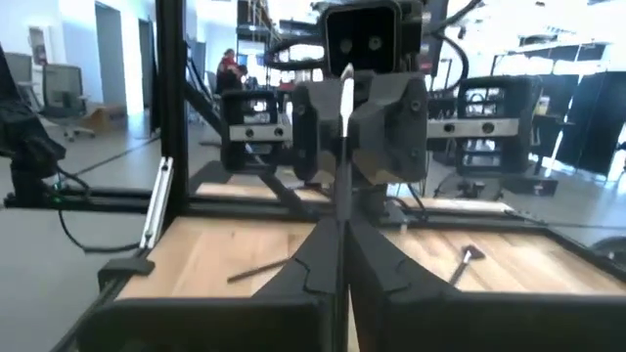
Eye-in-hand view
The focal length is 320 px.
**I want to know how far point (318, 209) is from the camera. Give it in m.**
0.60 m

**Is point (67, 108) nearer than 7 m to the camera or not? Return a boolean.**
true

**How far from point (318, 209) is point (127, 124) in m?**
4.73 m

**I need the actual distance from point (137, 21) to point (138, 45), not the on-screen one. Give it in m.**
0.33 m

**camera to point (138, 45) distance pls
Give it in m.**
4.53 m

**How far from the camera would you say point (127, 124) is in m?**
4.46 m

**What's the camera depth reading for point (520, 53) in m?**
4.19 m

